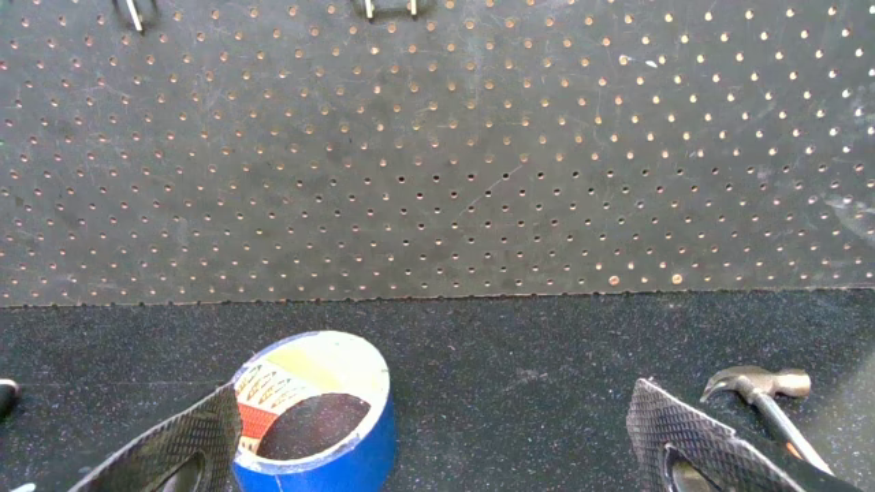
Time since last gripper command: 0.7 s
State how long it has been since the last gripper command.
0.7 seconds
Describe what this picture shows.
A roll of blue tape and a hammer sit on a dark speckled surface in front of a dark pegboard, with two textured gripper fingers at the bottom edge.
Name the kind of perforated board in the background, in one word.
Pegboard
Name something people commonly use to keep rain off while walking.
An umbrella
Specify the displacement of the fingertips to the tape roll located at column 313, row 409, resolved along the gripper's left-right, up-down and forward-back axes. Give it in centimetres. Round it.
8 to the left, 15 down, 12 forward
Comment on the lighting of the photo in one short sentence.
The scene is lit well enough to see the objects clearly.
